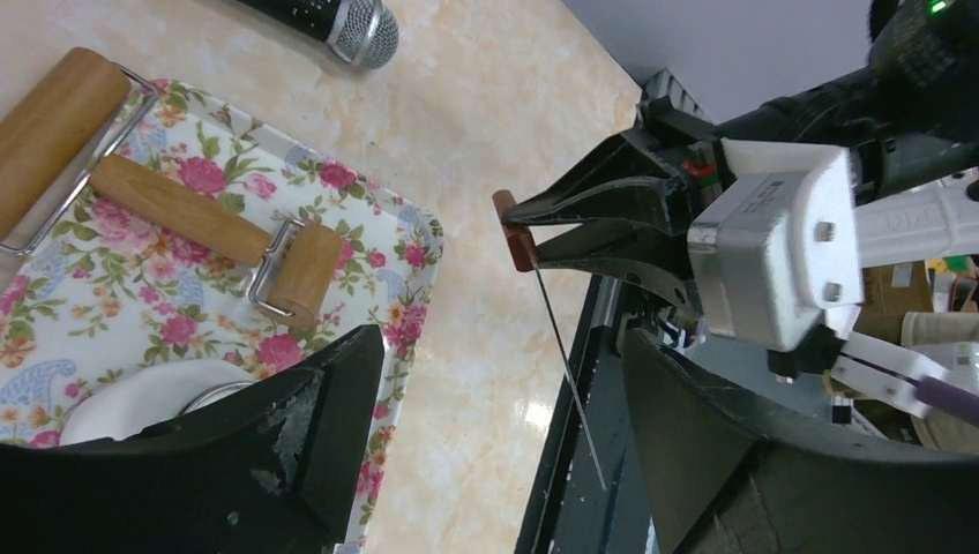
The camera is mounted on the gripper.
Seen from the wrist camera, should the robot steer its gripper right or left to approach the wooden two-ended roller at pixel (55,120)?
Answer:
left
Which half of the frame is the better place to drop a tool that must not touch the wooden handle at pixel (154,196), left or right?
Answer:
right
